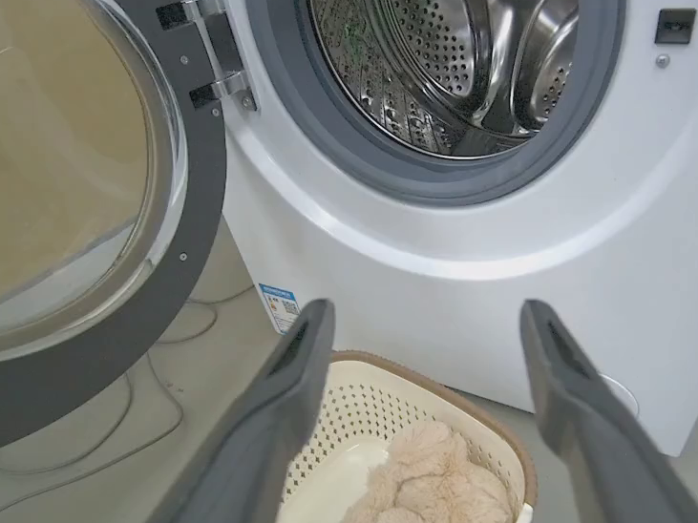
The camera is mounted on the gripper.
| hinge visible | yes |
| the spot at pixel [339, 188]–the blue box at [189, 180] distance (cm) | not in frame |
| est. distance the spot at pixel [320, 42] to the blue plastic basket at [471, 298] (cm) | no blue plastic basket visible |
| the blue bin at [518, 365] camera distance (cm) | not in this picture |
| the basket at [373, 416] camera depth (cm) | 59.9 |
